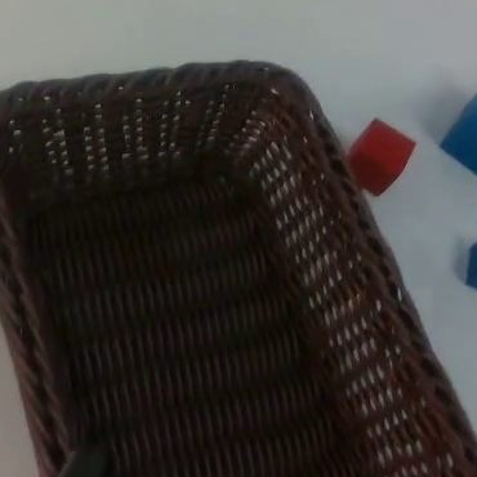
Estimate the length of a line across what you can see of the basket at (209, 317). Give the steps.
True size ≈ 19.1 cm
Opposite edges: (21, 394), (406, 292)
Apparent size = √((406 - 21)² + (394 - 292)²) = 398 px
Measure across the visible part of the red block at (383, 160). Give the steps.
True size ≈ 3.3 cm
Opposite edges: (355, 141), (401, 172)
Apparent size = √((401 - 355)² + (172 - 141)²) = 55 px
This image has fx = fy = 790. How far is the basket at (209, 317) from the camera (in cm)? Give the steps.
Depth = focal length · true size / apparent size = 790 · 19.1 / 398 = 37.9 cm
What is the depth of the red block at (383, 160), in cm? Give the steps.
Depth = focal length · true size / apparent size = 790 · 3.3 / 55 = 47.4 cm
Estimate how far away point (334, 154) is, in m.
0.417
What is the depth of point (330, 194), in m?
0.416
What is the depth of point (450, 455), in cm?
36.2
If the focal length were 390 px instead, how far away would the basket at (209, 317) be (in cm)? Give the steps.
Depth = focal length · true size / apparent size = 390 · 19.1 / 398 = 18.7 cm
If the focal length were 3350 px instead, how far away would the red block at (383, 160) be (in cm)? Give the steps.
Depth = focal length · true size / apparent size = 3350 · 3.3 / 55 = 201.0 cm
